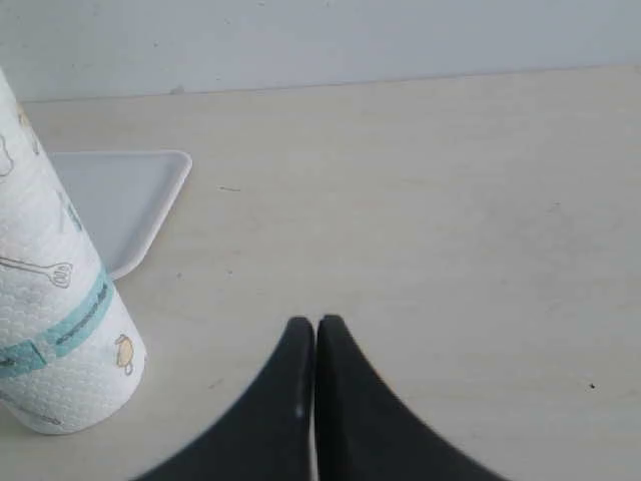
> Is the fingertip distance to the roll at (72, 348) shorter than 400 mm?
Yes
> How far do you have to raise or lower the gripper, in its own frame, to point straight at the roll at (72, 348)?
79 mm down
